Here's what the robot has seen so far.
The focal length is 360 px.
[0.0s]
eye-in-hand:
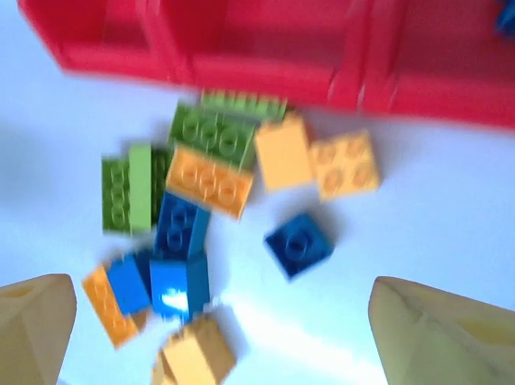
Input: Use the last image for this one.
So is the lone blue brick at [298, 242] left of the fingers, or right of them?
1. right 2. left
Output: 1
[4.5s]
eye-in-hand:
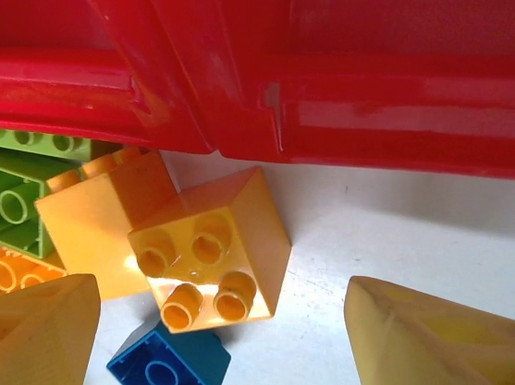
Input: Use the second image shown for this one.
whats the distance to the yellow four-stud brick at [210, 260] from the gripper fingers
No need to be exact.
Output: 1 cm
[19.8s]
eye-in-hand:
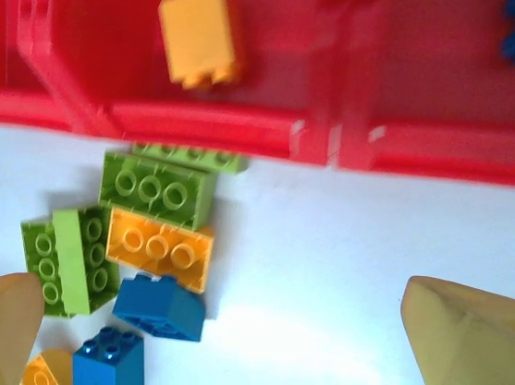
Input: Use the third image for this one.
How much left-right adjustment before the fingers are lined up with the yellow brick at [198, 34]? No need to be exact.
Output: 1 cm to the left
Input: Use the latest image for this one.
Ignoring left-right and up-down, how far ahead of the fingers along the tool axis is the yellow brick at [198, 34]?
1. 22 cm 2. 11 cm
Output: 2
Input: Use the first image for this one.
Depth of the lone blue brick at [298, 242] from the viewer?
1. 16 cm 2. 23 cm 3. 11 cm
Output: 2
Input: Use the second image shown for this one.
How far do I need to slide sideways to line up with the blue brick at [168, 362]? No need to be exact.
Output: 2 cm to the left
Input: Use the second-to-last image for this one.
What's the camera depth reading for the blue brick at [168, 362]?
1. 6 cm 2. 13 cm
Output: 2
